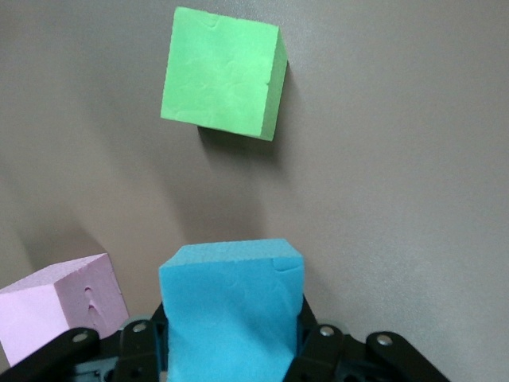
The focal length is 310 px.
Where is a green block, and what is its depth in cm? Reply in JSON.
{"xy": [222, 72], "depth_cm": 16.9}
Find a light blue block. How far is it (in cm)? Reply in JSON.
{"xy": [230, 305], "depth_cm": 12.3}
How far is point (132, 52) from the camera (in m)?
0.235
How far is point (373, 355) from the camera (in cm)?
10.3
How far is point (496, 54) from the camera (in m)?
0.201
